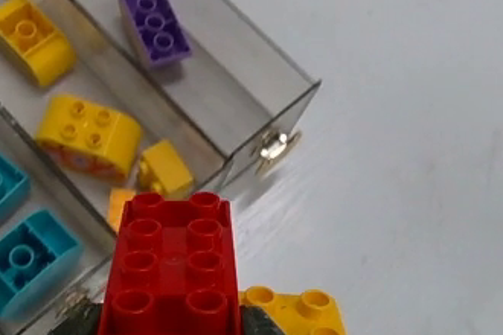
What depth would a depth sensor at the camera report for the red lego seen at <169, 308>? No need to be exact. Write numbers in words. One hundred thirty-four millimetres
I'm curious how wide the yellow brick seen at <17, 23> is. No need to be exact. Write numbers in words. Thirty-five millimetres
How far from the camera would you say the purple brick seen at <153, 29> is? No need to be exact. Write numbers in words. Four hundred six millimetres
The purple brick seen at <153, 29> to the yellow brick seen at <17, 23>, how far? No need to be exact. Write numbers in words. Ninety-one millimetres
Estimate the physical length of the yellow brick seen at <17, 23> from the picture. No need to be exact. Write numbers in words. Fifty-seven millimetres
